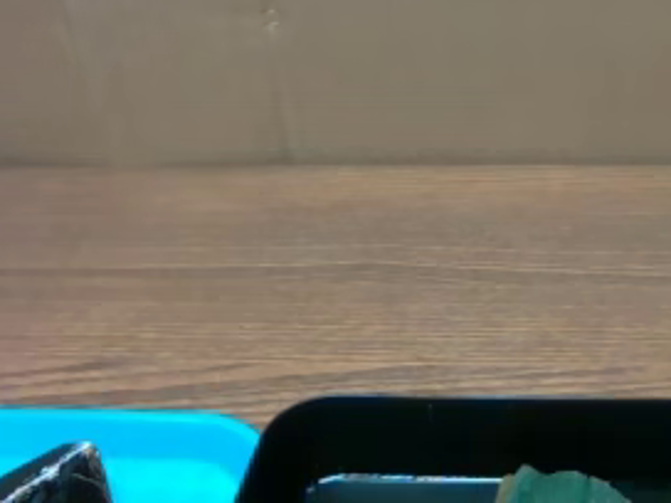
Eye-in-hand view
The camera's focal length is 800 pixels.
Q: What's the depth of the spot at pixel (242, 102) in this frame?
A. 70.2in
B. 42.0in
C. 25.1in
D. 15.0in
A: C.
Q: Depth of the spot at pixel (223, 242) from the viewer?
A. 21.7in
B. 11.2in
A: A.
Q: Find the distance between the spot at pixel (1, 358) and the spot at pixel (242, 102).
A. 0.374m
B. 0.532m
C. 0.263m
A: C.
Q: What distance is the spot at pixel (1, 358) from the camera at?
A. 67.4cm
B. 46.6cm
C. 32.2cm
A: B.
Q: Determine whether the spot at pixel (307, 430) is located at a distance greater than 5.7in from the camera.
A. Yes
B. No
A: A.
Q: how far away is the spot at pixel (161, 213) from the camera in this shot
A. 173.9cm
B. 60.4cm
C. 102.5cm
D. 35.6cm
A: B.
